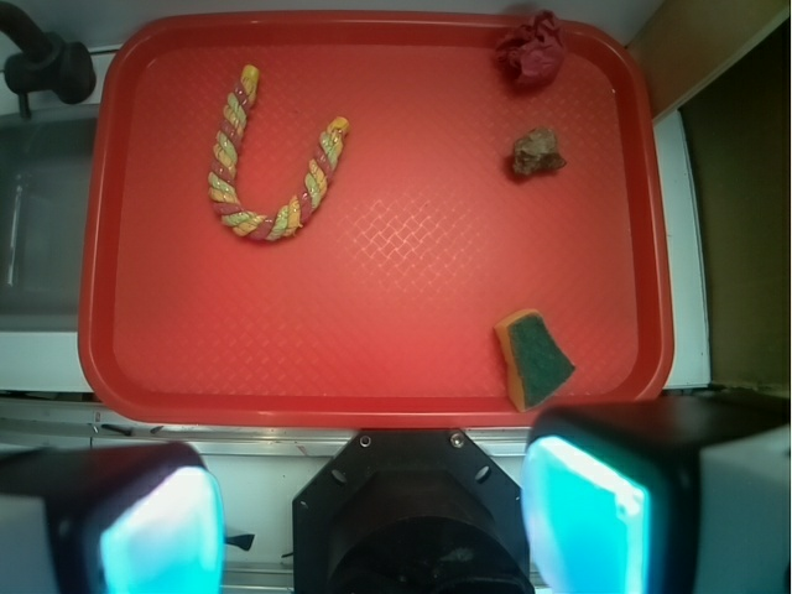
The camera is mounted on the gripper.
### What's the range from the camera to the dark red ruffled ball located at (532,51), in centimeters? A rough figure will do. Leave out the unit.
28

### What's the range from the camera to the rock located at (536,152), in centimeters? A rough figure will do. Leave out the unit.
28

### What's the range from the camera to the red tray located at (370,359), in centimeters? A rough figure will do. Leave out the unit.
28

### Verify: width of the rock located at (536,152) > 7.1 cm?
no

